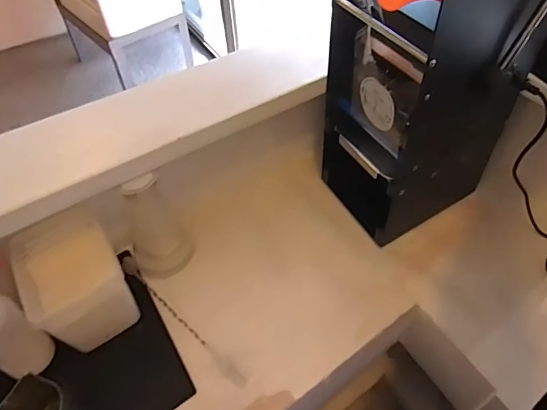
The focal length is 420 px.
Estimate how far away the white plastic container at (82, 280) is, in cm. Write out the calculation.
Edges: (42, 222), (97, 347)
Actual size across the view ≈ 21.3 cm
Size in pixels = √((97 - 42)² + (347 - 222)²) = 137 px
Distance = focal length × actual size / size in pixels = 420 × 21.3 / 137 = 65.3 cm
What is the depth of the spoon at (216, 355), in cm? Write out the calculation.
Edges: (119, 253), (244, 386)
Actual size across the view ≈ 30.4 cm
Size in pixels = √((244 - 119)² + (386 - 253)²) = 183 px
Distance = focal length × actual size / size in pixels = 420 × 30.4 / 183 = 69.8 cm
